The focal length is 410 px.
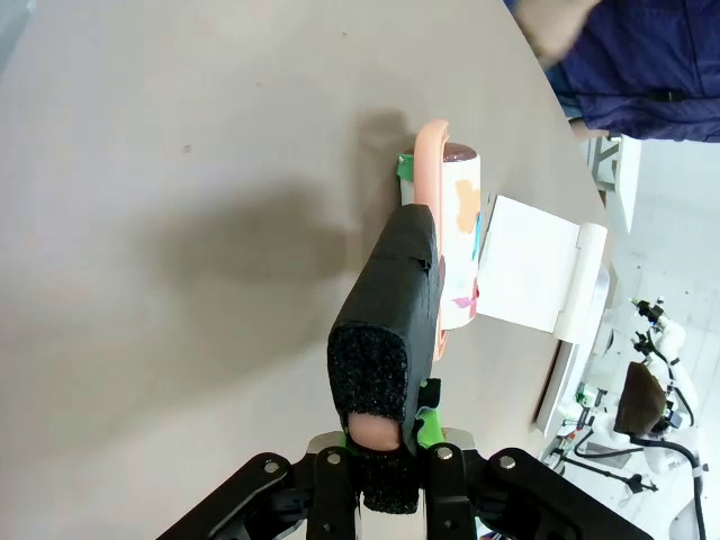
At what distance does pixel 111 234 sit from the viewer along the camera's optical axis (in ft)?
0.41

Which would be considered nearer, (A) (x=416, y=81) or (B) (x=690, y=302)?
(A) (x=416, y=81)

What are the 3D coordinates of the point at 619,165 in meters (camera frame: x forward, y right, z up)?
(0.957, 0.726, 0.309)

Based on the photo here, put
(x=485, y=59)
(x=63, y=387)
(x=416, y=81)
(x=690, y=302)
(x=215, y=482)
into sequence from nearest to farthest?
(x=63, y=387), (x=215, y=482), (x=416, y=81), (x=485, y=59), (x=690, y=302)

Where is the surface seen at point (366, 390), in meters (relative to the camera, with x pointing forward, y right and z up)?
(0.095, 0.001, -0.027)

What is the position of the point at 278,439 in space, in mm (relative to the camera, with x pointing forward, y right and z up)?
(207, -44, -88)

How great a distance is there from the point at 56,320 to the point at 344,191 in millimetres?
144

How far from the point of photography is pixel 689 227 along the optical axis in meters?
2.91

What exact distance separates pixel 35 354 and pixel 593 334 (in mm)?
1033

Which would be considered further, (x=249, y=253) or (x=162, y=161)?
(x=249, y=253)

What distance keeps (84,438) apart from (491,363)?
0.38 m

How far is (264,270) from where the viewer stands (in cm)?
17.8

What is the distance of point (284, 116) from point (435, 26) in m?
0.13

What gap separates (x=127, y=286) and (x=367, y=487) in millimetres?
107

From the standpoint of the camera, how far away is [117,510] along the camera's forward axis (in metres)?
0.14

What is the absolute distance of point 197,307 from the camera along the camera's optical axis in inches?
6.18

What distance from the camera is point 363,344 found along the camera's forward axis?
0.296ft

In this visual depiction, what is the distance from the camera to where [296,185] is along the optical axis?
0.18 meters

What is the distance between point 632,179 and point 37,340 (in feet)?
5.33

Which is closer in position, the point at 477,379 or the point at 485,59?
the point at 485,59

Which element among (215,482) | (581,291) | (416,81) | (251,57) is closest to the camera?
(251,57)

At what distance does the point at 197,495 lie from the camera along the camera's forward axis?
0.568 feet

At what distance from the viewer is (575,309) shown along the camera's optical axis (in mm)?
320
